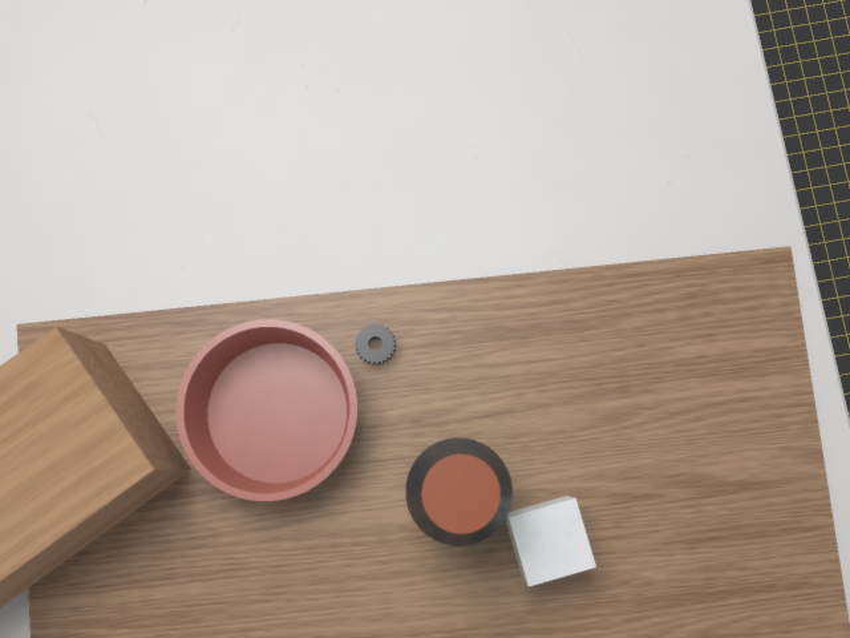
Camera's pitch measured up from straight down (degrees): 8
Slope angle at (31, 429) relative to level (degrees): 0
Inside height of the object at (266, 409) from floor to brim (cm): 3
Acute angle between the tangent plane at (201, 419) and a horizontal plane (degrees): 82
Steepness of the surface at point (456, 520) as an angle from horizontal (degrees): 0
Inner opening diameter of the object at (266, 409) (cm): 8
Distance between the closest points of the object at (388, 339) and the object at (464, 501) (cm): 5
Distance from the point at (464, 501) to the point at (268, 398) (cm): 14
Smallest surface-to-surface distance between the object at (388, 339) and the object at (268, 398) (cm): 1
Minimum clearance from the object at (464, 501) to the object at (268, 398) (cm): 3
